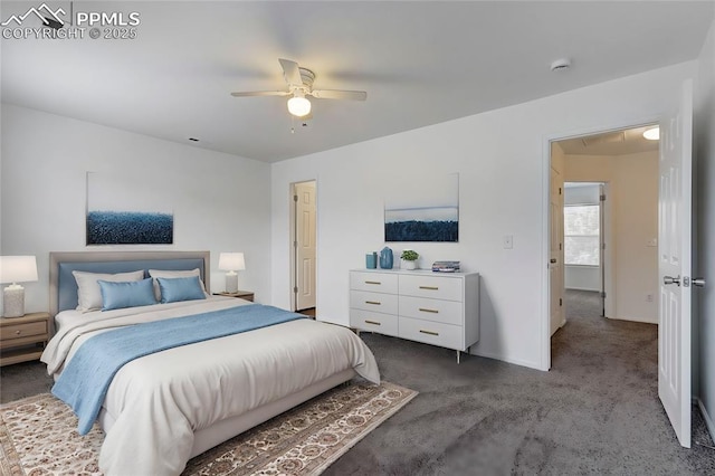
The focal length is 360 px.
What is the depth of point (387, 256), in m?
4.258
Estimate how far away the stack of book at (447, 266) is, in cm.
374.6
